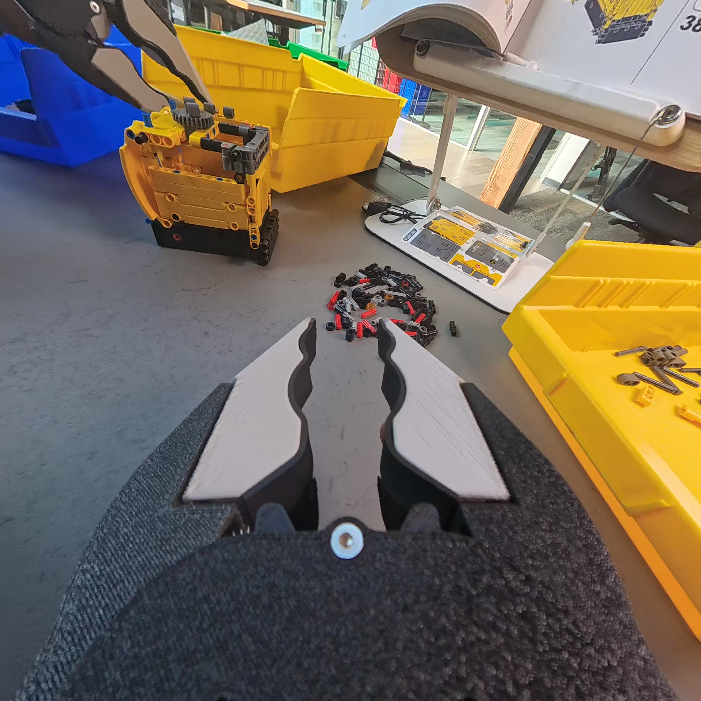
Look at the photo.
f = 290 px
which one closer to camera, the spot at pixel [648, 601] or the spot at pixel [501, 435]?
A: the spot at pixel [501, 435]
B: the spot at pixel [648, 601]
A: the spot at pixel [501, 435]
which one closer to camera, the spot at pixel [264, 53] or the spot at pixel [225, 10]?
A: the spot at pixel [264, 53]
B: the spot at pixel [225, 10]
A: the spot at pixel [264, 53]
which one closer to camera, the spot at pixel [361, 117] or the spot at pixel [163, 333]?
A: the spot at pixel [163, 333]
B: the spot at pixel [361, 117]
A: the spot at pixel [163, 333]
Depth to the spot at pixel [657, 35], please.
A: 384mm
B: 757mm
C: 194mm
C: 194mm
